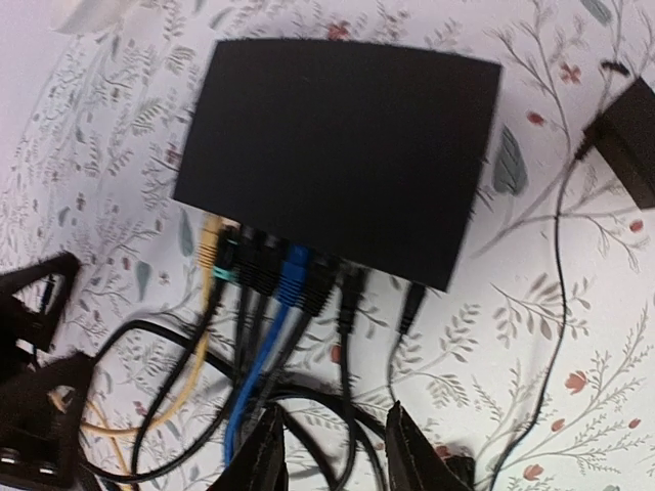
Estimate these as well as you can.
1. From where this photo was taken, how far away is the spot at x=202, y=463, in cm? Tell me briefly.
About 22.6 centimetres.
2. Depth-wise, the spot at x=102, y=464 or the blue plug at x=295, y=276: which comes first? Tell me briefly.
Looks like the blue plug at x=295, y=276.
3. From where this photo was taken, how far away is the spot at x=82, y=220, in cm? Tell me briefly.
Looks like 27.6 centimetres.
4. The spot at x=278, y=211 or the spot at x=495, y=72: which one is farther away from the camera? Tell me briefly.
The spot at x=278, y=211 sits farther back.
5. Is the spot at x=577, y=231 less than 30 centimetres out from the lens? (Y/N)
Y
6. For this image, determine the depth of the spot at x=115, y=380. (Unit: cm) Tell me briefly.
I'd estimate 26.6 centimetres.
